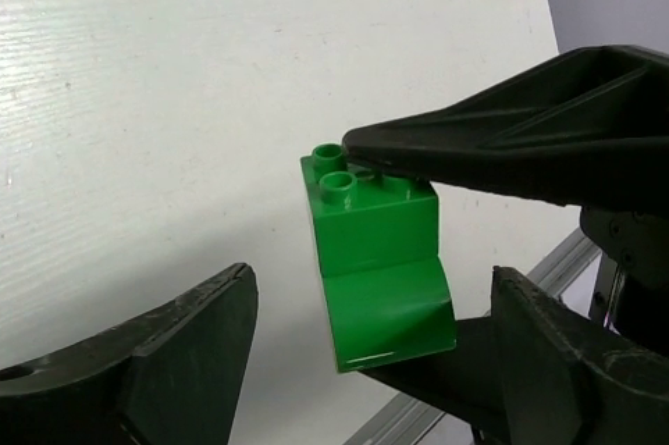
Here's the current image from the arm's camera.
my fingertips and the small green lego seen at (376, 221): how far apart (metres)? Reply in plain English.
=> Measured at the fingertips, my distance to the small green lego seen at (376, 221) is 0.022 meters.
